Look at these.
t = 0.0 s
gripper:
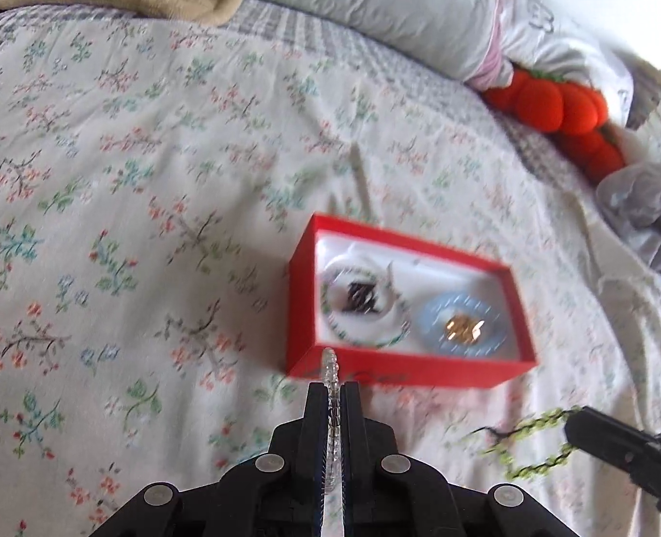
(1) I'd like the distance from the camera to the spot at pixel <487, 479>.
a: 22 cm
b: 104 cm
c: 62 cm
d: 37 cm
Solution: a: 22 cm
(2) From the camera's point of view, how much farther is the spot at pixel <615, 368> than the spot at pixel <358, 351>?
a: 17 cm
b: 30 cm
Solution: a: 17 cm
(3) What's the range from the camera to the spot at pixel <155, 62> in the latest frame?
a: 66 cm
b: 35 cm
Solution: b: 35 cm
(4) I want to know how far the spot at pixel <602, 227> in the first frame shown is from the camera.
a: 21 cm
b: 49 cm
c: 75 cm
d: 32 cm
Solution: b: 49 cm
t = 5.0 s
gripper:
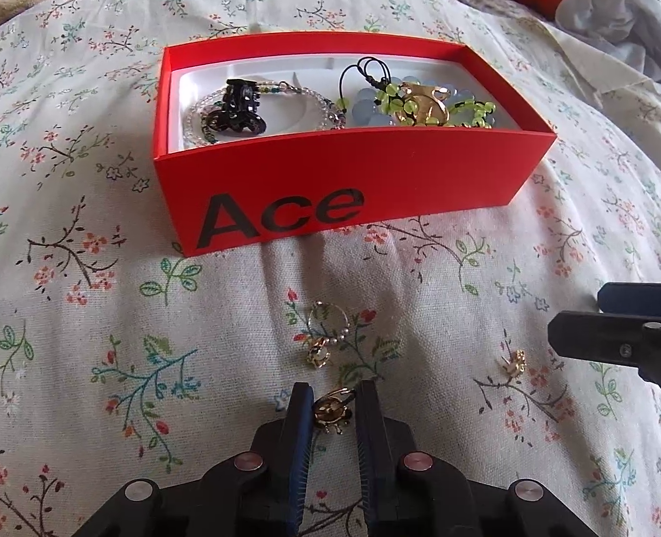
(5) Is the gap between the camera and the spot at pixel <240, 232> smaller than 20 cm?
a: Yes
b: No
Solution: a: Yes
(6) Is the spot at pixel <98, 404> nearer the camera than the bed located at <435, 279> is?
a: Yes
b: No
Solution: a: Yes
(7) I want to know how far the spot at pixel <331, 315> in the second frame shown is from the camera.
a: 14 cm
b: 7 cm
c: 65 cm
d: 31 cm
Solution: a: 14 cm
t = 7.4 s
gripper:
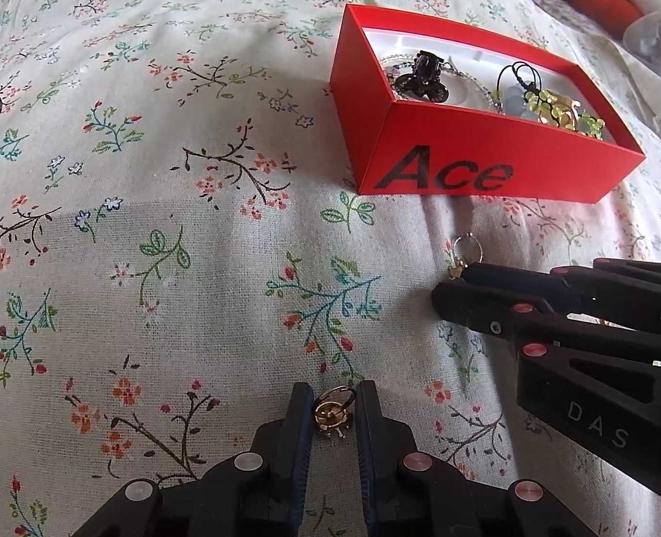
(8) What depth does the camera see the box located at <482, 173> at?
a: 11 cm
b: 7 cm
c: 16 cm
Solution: c: 16 cm
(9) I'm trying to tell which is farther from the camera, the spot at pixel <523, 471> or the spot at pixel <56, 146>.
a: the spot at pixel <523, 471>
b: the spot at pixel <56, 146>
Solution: b: the spot at pixel <56, 146>
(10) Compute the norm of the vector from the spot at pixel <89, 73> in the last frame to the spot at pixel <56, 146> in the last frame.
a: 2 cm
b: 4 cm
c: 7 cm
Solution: c: 7 cm
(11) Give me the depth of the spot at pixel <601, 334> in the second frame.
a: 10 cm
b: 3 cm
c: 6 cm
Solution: a: 10 cm
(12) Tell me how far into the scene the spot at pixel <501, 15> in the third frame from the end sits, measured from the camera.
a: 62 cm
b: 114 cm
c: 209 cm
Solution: a: 62 cm
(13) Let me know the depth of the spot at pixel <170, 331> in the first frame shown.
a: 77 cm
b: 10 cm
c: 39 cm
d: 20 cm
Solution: d: 20 cm
